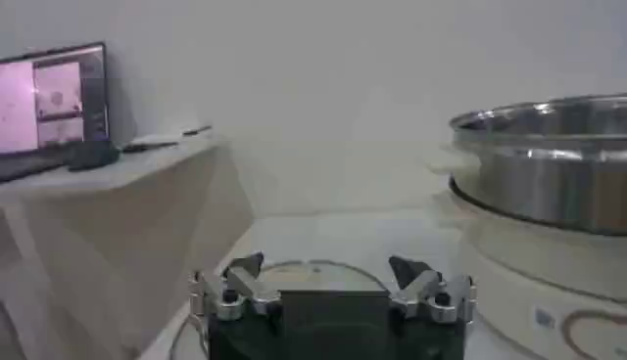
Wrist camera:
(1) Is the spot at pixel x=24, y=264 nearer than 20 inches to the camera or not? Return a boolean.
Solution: False
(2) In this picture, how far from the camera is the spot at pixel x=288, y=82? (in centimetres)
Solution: 70.0 centimetres.
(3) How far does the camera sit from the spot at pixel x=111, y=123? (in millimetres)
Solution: 741 millimetres.
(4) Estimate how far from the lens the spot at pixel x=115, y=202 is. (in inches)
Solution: 33.7 inches.
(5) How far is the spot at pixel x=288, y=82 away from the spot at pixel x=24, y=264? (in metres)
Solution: 0.866 metres.
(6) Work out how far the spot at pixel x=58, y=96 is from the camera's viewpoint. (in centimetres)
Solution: 74.8 centimetres.
